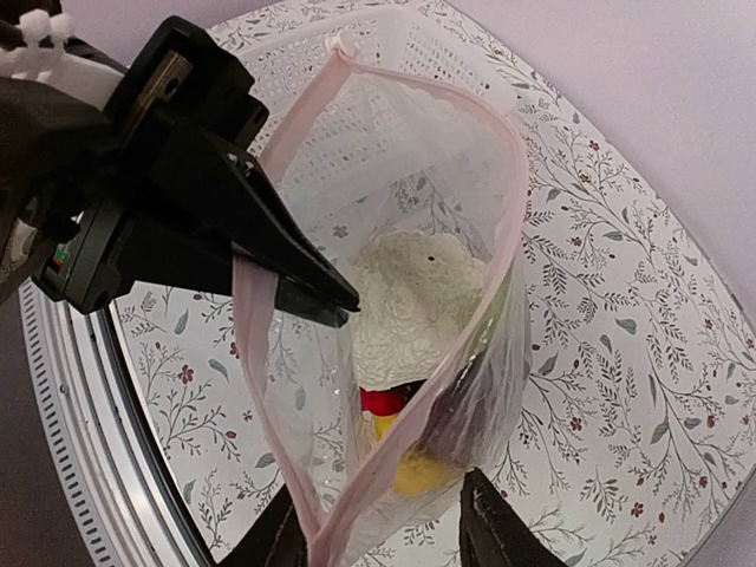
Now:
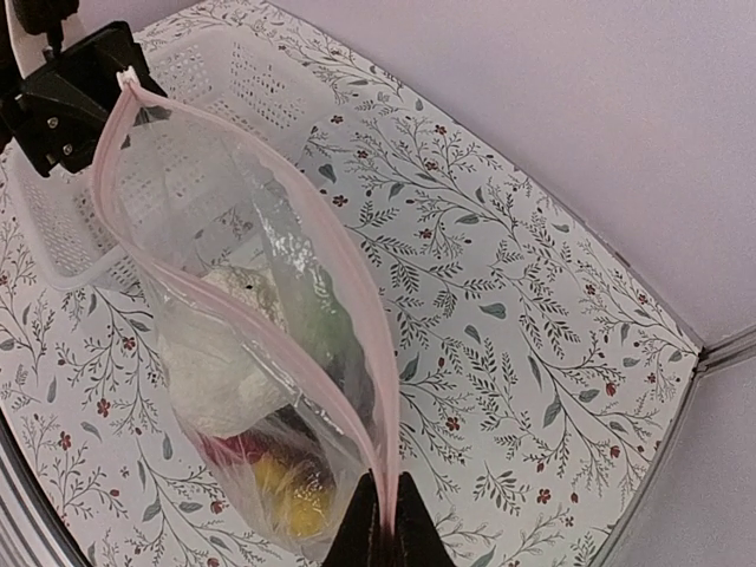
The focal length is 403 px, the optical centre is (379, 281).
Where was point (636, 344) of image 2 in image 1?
[738, 384]
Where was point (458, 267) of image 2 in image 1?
[601, 278]
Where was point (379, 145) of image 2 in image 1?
[540, 150]
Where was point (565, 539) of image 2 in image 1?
[644, 555]
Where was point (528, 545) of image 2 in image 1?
[613, 554]
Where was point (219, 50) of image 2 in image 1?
[395, 28]
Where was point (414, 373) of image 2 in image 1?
[551, 369]
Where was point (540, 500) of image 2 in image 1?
[633, 513]
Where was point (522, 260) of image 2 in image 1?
[655, 284]
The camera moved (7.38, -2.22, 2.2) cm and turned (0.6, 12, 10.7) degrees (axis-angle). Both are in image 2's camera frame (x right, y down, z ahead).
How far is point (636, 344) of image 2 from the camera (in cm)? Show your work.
Match in image 1: (738, 384)
Lens distortion: too large to triangulate
Depth by eye: about 43.5 cm
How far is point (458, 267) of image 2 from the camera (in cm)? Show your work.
Match in image 1: (601, 278)
Lens distortion: too large to triangulate
Depth by eye: about 44.8 cm
